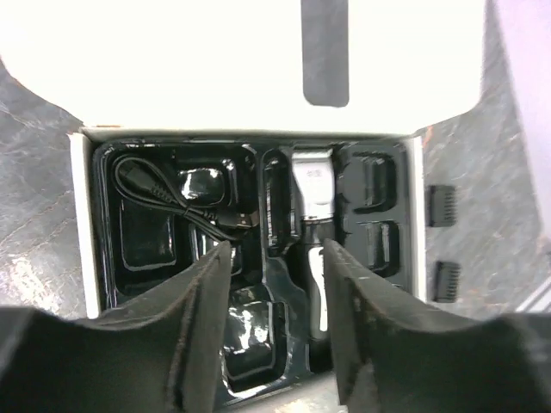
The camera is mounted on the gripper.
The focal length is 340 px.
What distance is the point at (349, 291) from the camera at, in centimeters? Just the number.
9.2
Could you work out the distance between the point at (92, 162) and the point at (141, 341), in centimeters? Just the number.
17.5
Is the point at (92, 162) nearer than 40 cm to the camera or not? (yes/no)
Yes
